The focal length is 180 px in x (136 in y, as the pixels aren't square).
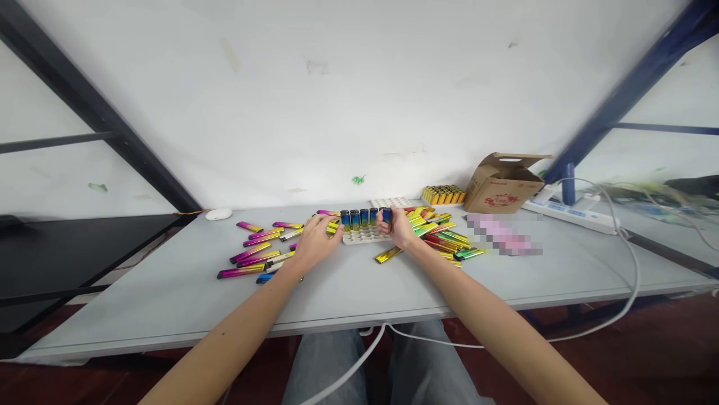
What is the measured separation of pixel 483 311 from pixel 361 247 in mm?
241

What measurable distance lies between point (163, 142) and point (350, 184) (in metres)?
0.524

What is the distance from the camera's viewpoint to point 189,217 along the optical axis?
21.16 inches

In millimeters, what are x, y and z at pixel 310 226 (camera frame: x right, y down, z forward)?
(-106, 63, 360)

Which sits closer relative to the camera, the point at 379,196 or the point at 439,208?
the point at 439,208

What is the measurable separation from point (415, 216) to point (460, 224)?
124 millimetres

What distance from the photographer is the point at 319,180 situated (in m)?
0.550

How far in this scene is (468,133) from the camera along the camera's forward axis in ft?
1.537

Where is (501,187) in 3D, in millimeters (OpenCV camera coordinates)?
(353, -52, 457)

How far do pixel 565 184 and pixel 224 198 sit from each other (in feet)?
3.441

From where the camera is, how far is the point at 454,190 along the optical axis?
0.546 metres

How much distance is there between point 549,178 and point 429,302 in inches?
27.22

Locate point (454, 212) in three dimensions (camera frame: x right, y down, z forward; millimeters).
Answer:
(269, 36, 524)

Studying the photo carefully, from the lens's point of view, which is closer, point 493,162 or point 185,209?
point 493,162

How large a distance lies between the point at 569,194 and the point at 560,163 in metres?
0.130

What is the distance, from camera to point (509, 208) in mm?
510

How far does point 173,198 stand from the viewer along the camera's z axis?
19.67 inches

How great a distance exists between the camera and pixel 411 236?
321 mm

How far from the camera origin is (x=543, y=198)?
53.7cm

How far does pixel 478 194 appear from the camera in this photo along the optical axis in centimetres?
49.6
